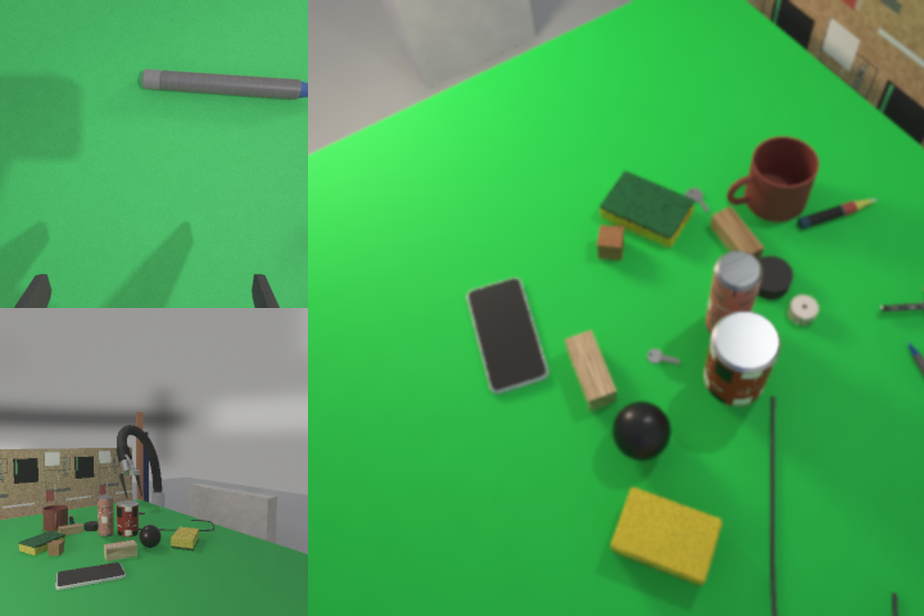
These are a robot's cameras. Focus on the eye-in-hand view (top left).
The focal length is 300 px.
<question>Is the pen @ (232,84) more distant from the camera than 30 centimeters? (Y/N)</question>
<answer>N</answer>
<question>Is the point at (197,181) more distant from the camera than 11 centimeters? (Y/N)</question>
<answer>Y</answer>
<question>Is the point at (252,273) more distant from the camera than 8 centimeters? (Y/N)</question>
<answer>Y</answer>
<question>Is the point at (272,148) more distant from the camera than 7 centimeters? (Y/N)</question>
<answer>Y</answer>
